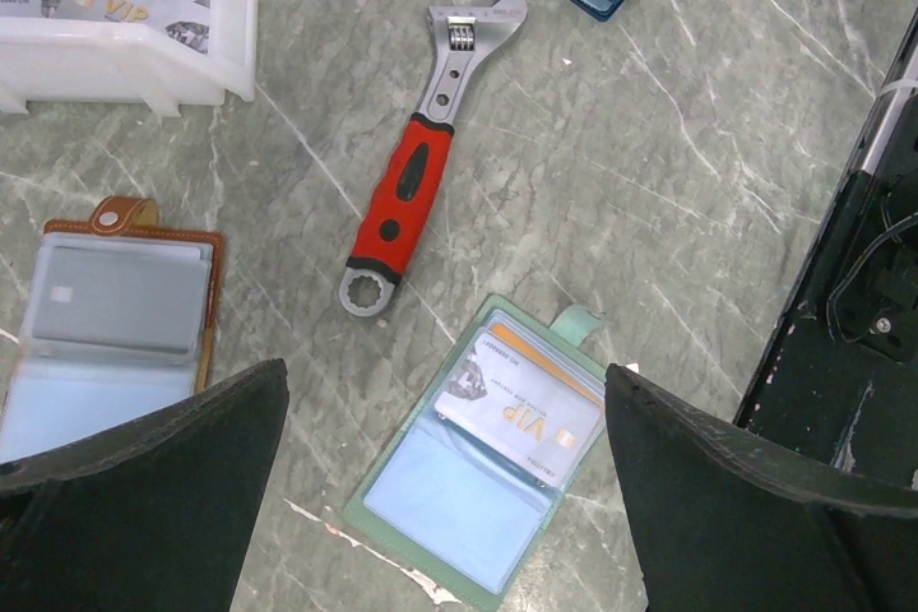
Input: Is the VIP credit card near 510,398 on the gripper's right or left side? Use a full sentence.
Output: To grasp the VIP credit card near 510,398, the jaws have to slide right.
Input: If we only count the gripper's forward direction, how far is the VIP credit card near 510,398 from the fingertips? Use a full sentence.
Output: The along-axis distance from the fingertips to the VIP credit card near 510,398 works out to 84 mm.
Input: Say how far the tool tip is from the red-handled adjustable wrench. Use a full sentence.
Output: The red-handled adjustable wrench is located 299 mm from the end effector's fingertips.
